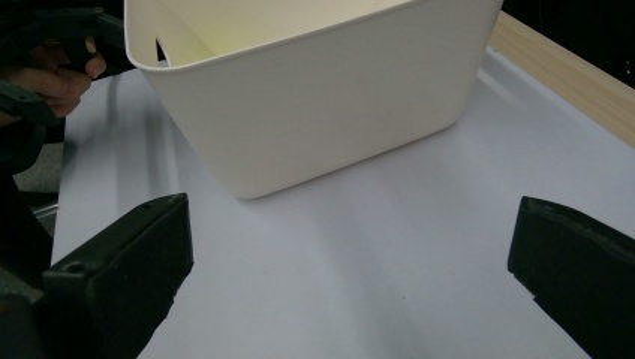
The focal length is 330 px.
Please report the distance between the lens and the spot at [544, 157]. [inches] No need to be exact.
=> 11
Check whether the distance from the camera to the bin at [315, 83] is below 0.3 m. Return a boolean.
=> true
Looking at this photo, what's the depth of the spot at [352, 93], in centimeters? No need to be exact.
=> 23
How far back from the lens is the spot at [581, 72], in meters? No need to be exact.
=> 0.38
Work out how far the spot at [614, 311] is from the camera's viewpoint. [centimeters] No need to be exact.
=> 6
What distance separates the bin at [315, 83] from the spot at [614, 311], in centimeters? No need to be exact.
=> 18
